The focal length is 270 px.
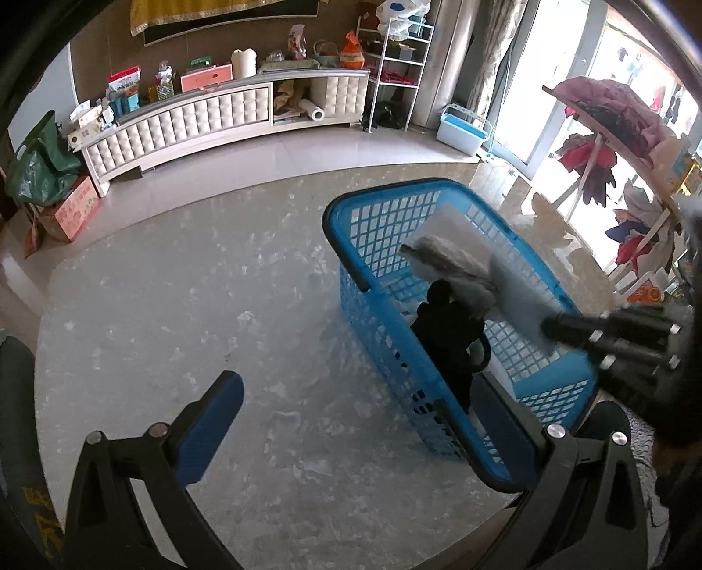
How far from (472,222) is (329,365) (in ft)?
0.706

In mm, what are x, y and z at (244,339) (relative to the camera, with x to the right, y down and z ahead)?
(-118, 49, 270)

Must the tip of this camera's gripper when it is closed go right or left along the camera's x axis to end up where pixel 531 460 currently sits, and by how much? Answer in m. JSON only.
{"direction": "right", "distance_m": 0.051}

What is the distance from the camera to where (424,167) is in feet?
1.675

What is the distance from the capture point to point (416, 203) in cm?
25.4

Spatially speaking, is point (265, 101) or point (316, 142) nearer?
point (265, 101)

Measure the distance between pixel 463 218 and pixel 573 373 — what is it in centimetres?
19.1

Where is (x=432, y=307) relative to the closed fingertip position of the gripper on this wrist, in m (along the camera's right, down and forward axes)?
(0.068, -0.023, 0.096)

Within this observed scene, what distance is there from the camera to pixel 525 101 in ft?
4.072

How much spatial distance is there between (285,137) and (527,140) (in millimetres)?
1649

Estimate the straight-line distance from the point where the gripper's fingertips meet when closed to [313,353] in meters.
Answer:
0.151

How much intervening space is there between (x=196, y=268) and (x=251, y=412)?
200 mm

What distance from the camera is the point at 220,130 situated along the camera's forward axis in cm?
110.6

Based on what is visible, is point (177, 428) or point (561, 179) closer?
point (177, 428)

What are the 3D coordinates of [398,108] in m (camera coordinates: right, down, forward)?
(0.297, -1.263, 1.500)

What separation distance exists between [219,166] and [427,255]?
4.296 feet

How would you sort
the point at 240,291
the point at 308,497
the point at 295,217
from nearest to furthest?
the point at 308,497 < the point at 240,291 < the point at 295,217

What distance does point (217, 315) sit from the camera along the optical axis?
0.917 feet

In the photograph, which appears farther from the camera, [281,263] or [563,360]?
[281,263]

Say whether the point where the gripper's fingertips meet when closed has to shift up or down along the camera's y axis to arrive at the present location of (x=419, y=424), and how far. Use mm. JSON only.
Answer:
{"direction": "down", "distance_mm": 82}

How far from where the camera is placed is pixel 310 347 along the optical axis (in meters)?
0.276

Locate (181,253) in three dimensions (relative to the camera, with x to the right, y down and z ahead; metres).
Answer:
(-0.242, -0.057, 0.319)

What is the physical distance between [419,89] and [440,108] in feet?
0.663

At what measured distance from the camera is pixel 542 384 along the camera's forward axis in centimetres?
22.1

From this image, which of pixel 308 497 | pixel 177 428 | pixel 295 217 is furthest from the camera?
pixel 295 217

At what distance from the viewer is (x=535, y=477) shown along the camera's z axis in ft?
0.161

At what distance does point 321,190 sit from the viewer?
0.421m
